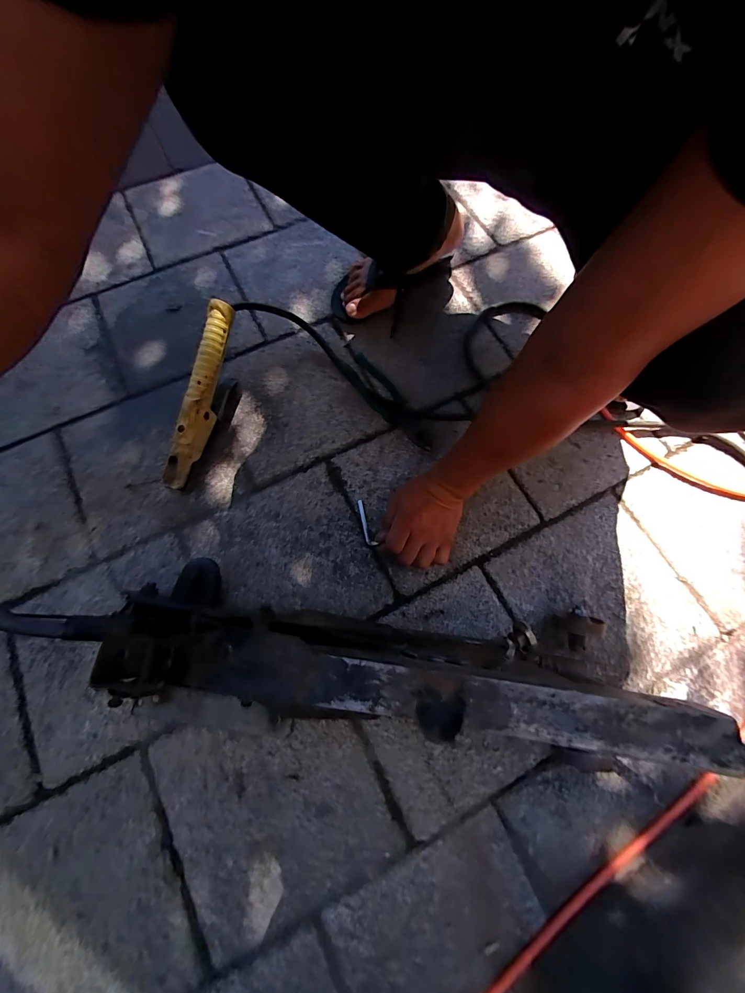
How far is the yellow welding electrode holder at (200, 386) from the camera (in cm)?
53.2
